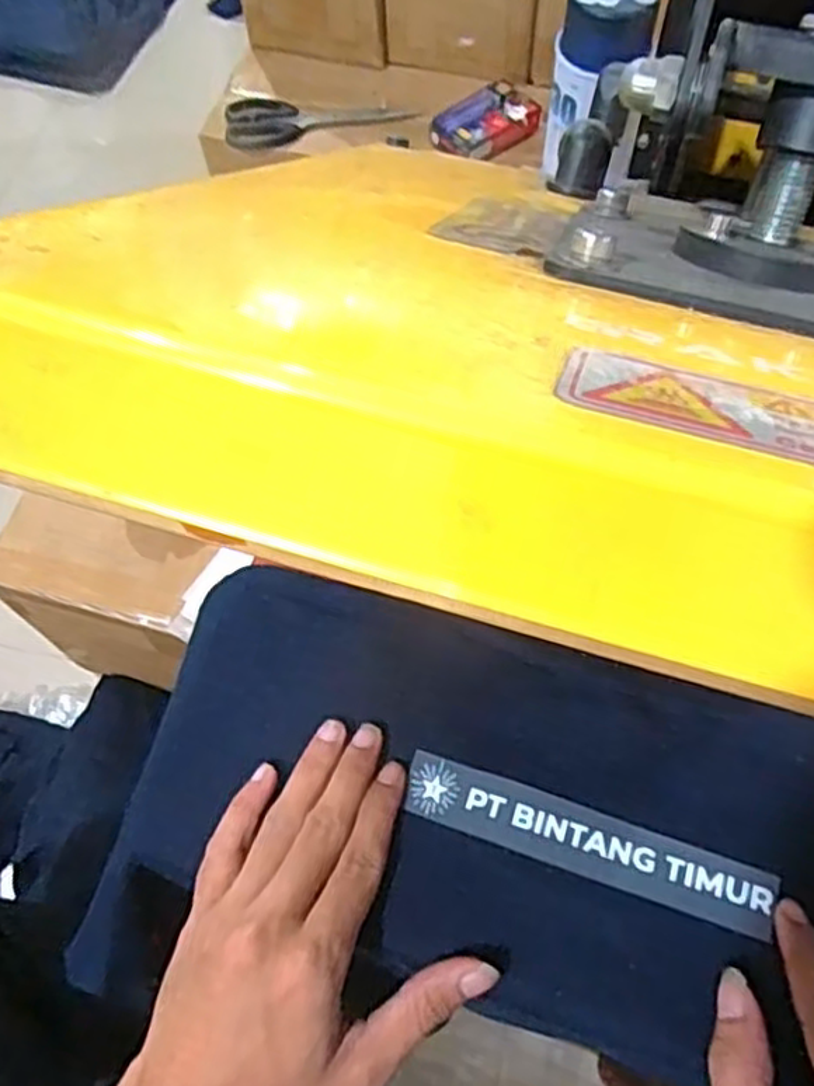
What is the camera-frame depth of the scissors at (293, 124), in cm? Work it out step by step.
Edges: (224, 116), (417, 116)
True span across the view ~ 19.6 cm
Apparent span = 417 - 224 = 193 px
Focal length ~ 850 px
Depth = focal length * true span / apparent span = 850 * 19.6 / 193 = 86.3 cm
